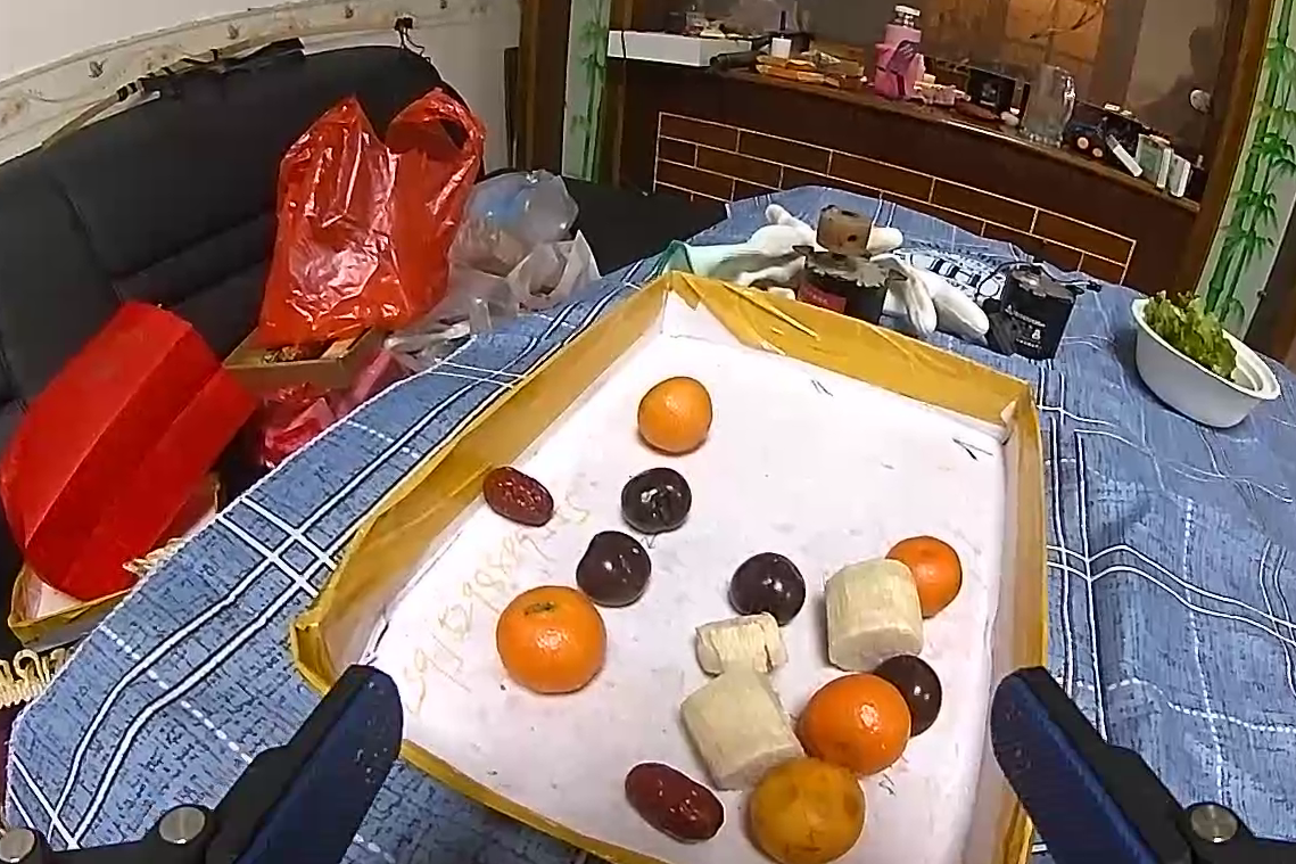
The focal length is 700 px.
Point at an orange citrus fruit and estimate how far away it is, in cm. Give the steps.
Position in the image: (553, 638)
Edge pixels: (496, 640), (604, 640)
Size in pixels = 604 - 496 = 108 px
True size ≈ 3.5 cm
Distance from the camera = focal length × true size / size in pixels = 700 × 3.5 / 108 = 22.7 cm
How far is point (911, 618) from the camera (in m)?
0.232
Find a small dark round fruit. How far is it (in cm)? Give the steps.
Position in the image: (768, 586)
Edge pixels: (732, 576), (805, 596)
Size in pixels = √((805 - 732)² + (596 - 576)²) = 76 px
True size ≈ 2.8 cm
Distance from the camera = focal length × true size / size in pixels = 700 × 2.8 / 76 = 25.8 cm
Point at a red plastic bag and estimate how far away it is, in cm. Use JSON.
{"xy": [370, 212], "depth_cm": 75.5}
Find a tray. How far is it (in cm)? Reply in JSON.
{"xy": [850, 437], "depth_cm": 37.1}
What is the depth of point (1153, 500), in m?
0.326
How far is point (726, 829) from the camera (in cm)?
19.4
